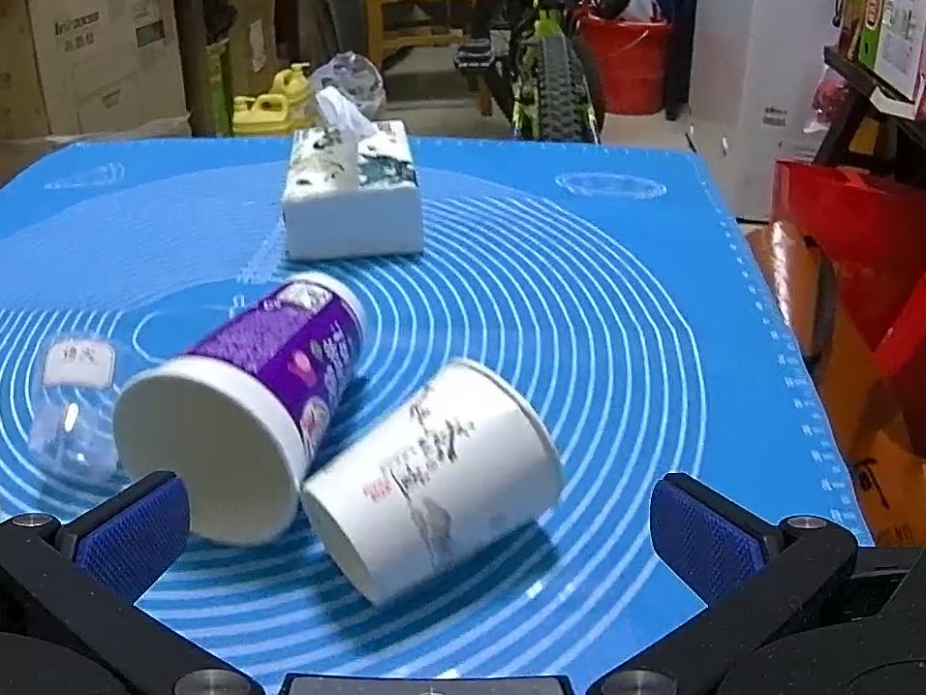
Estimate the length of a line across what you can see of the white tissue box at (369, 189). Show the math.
Actual size ~ 8.5 cm
Endpoints: (283, 196), (417, 186)
Size in pixels = sqrt((417 - 283)**2 + (196 - 186)**2) = 134 px
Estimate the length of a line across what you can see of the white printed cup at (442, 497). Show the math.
Actual size ~ 5.7 cm
Endpoints: (383, 418), (480, 547)
Size in pixels = sqrt((480 - 383)**2 + (547 - 418)**2) = 161 px
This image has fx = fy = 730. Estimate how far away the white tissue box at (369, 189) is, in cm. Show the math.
Distance from the camera = focal length * actual size / size in pixels = 730 * 8.5 / 134 = 46.3 cm
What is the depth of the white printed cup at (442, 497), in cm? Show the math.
Distance from the camera = focal length * actual size / size in pixels = 730 * 5.7 / 161 = 25.8 cm
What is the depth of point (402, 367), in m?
0.375
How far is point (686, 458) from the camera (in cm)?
31.0
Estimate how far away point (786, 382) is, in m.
0.350
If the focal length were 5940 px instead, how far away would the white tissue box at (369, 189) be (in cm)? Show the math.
Distance from the camera = focal length * actual size / size in pixels = 5940 * 8.5 / 134 = 376.8 cm
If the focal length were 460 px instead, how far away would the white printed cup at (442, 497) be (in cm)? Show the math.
Distance from the camera = focal length * actual size / size in pixels = 460 * 5.7 / 161 = 16.3 cm
